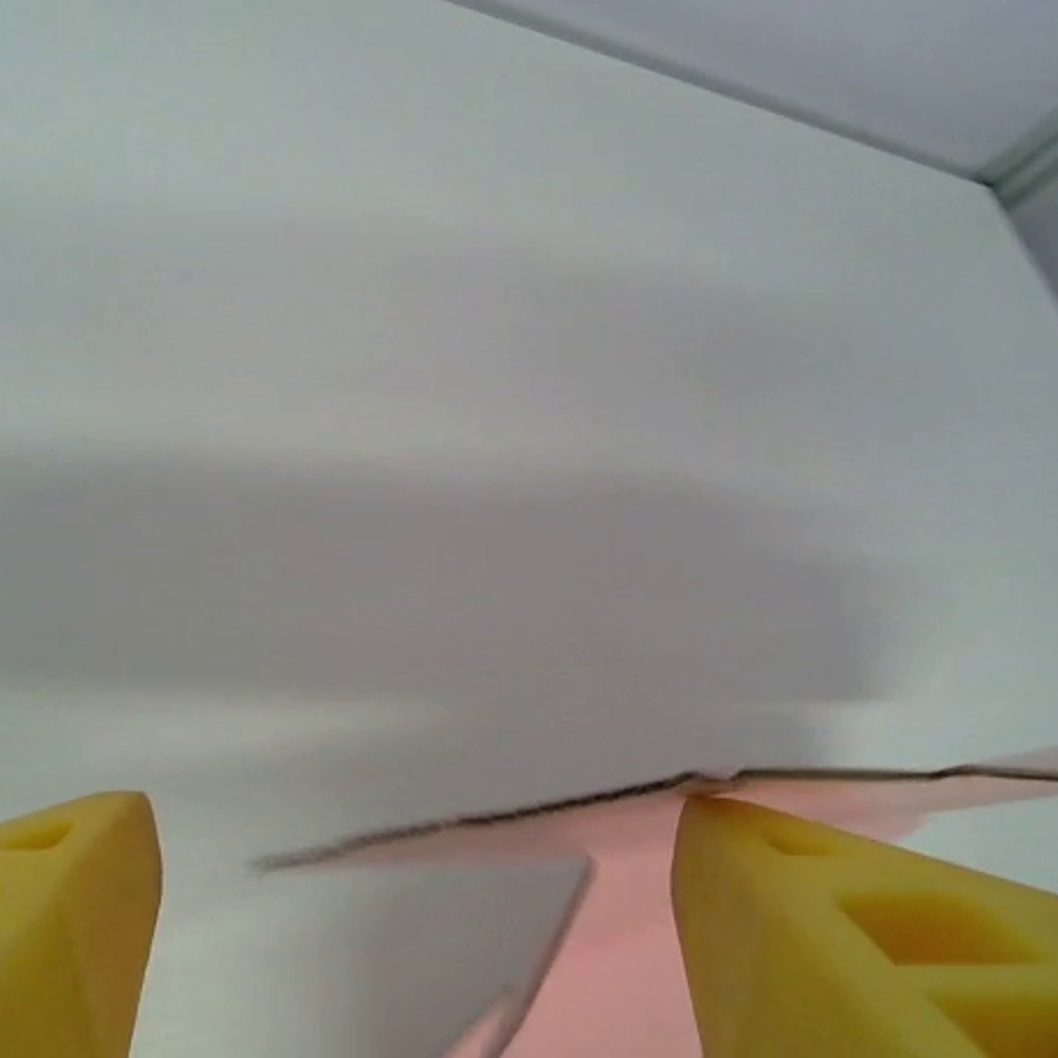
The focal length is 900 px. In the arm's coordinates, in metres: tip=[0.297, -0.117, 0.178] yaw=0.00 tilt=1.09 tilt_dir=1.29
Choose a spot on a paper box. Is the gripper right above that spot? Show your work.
Paper box: at (633, 967)
Going straight down, the gripper lands at: (112, 969)
Error right in the image ~ 0.158 m
Error up in the image ~ 0.008 m
Image right, in the arm's axes = (cos(yaw), sin(yaw)) = (cos(0.00), sin(0.00)) = (1.000, 0.000)
Image up, in the arm's axes = (-sin(yaw), cos(yaw)) = (0.000, 1.000)
Move = error right * image right + error up * image up = 0.158 * (1.000, 0.000) + 0.008 * (0.000, 1.000) = (0.158, 0.008) m
New position = tip + move = (0.297, -0.117) + (0.158, 0.008) = (0.455, -0.109) m
Length of the move = sqrt(0.158**2 + 0.008**2) = 0.158 m
Lined up (within 0.02 m)? 0.158 >= 0.02, so no
